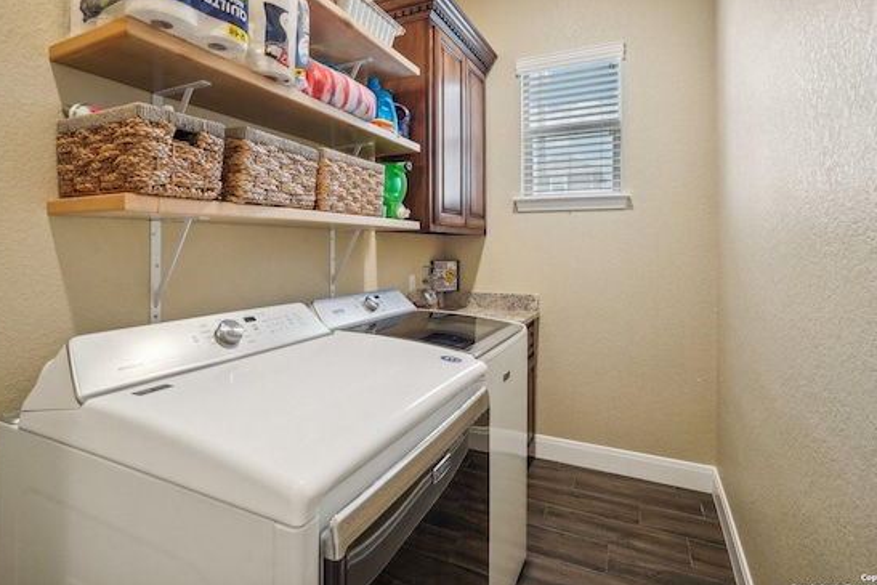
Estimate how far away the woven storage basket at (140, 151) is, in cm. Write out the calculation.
Edges: (55, 149), (224, 152)
Actual size: about 34.9 cm
Apparent size = sqrt((224 - 55)^2 + (152 - 149)^2) = 169 px
Focal length: about 450 px
Depth = focal length * actual size / apparent size = 450 * 34.9 / 169 = 92.9 cm
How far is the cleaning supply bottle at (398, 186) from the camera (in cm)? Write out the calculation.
Edges: (397, 161), (396, 219)
Actual size: about 24.0 cm
Apparent size = sqrt((397 - 396)^2 + (219 - 161)^2) = 58 px
Depth = focal length * actual size / apparent size = 450 * 24.0 / 58 = 186.2 cm
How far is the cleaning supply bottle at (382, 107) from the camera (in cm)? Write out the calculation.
Edges: (376, 77), (385, 127)
Actual size: about 21.1 cm
Apparent size = sqrt((385 - 376)^2 + (127 - 77)^2) = 51 px
Depth = focal length * actual size / apparent size = 450 * 21.1 / 51 = 186.2 cm
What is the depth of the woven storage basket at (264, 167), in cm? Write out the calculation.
Edges: (223, 167), (318, 167)
Actual size: about 24.2 cm
Apparent size = 318 - 223 = 95 px
Depth = focal length * actual size / apparent size = 450 * 24.2 / 95 = 114.6 cm
